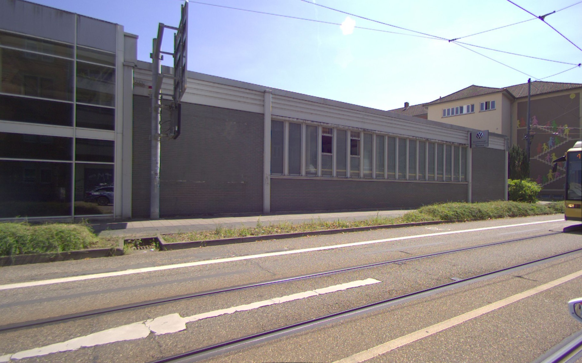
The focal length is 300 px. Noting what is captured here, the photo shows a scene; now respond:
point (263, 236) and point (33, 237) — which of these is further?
point (263, 236)

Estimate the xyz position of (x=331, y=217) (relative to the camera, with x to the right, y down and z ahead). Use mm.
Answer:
(1661, 1383, 12862)

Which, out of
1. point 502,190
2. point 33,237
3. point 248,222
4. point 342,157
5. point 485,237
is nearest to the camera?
point 33,237

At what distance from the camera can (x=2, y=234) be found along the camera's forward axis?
5.84 m

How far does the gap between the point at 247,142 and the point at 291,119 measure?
2.71 metres

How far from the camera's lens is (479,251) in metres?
6.87

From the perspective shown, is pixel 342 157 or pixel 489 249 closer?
pixel 489 249

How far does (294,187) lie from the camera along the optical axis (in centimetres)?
1524

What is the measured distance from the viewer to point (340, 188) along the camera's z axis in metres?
16.8

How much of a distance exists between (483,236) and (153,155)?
37.6 feet

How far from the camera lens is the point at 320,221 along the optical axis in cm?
1052

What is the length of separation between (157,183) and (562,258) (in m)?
12.5

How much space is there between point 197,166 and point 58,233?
261 inches

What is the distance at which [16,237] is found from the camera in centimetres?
596

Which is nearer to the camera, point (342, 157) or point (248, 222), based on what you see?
point (248, 222)

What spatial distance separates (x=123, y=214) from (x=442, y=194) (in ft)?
66.9

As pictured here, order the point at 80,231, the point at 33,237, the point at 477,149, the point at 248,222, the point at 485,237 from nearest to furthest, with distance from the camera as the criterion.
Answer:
the point at 33,237
the point at 80,231
the point at 485,237
the point at 248,222
the point at 477,149

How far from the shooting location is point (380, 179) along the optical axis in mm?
18531

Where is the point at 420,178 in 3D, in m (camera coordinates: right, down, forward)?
(8.87, -0.36, 20.75)

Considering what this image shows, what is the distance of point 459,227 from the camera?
35.4ft

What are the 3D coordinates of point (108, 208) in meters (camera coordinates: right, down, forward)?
(-6.82, 0.89, 11.00)

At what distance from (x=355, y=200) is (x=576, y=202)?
9.38m

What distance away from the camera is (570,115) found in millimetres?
38776
